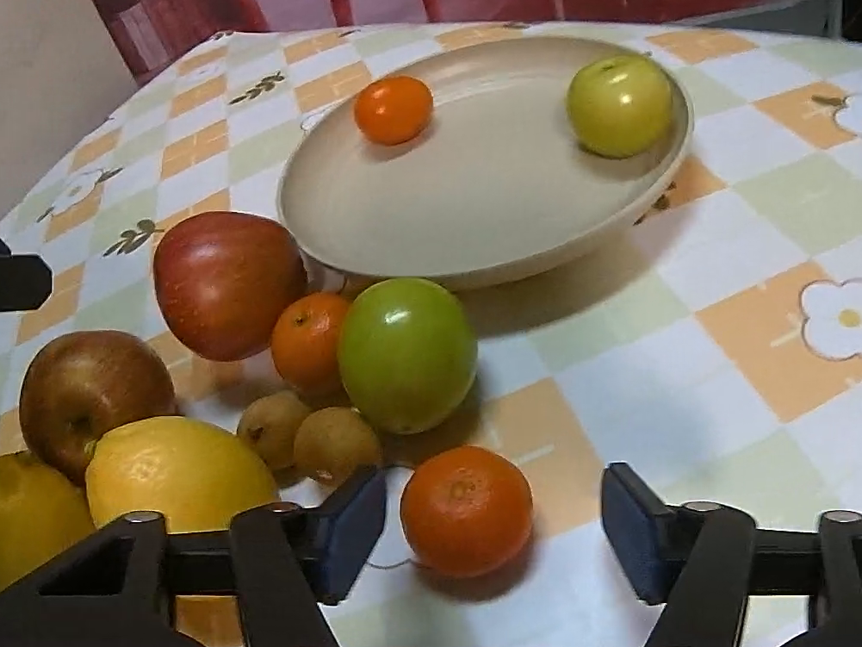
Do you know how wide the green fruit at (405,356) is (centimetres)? ~4.4 cm
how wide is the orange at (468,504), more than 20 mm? yes
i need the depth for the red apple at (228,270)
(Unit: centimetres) ~22.4 cm
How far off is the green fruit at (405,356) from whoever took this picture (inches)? ~7.6 in
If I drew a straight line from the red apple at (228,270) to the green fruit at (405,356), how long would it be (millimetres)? ~83 mm
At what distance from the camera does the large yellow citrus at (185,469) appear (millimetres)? ~162 mm
